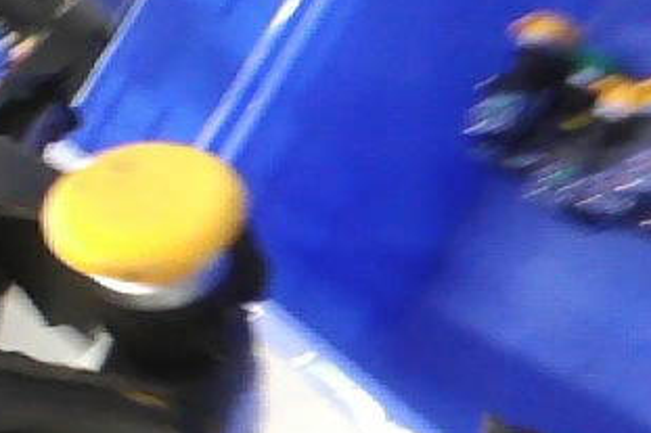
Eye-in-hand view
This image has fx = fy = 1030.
the yellow button at (151, 214) depth from viewpoint (millimeters) = 189
the yellow button at (151, 214) width (real) (millimeters) = 39
